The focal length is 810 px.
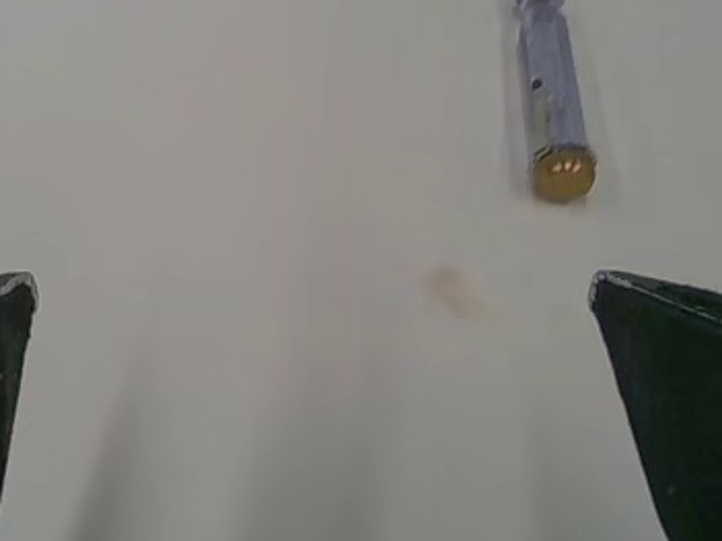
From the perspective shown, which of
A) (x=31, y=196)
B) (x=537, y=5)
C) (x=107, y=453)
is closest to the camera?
(x=107, y=453)

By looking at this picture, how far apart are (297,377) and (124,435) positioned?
3.4 cm

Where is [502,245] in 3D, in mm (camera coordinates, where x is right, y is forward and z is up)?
(30, 179, 5)

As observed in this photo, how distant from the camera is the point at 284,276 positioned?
0.17 metres

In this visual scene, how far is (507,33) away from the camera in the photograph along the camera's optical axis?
212 mm

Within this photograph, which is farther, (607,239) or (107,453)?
(607,239)

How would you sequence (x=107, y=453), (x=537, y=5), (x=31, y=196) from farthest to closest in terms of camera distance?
1. (x=537, y=5)
2. (x=31, y=196)
3. (x=107, y=453)

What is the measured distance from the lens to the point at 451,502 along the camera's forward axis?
0.486 ft

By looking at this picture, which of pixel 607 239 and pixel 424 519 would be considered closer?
pixel 424 519

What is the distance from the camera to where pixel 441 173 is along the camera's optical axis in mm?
186

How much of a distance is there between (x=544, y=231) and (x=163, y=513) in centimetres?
9.9

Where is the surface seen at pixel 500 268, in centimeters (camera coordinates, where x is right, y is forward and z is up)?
(2.9, 17.5, 0.1)

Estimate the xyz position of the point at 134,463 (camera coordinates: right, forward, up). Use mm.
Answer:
(-40, 142, -34)

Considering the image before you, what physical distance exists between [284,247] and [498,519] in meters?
0.07

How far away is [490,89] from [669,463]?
12.6 cm

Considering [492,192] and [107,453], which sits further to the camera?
[492,192]

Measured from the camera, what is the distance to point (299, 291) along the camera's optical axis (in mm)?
166

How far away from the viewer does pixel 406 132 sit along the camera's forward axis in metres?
0.19

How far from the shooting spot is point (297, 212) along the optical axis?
175 millimetres

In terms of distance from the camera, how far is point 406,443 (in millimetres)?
153

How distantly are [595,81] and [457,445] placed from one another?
0.341 ft

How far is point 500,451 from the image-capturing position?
0.15 m
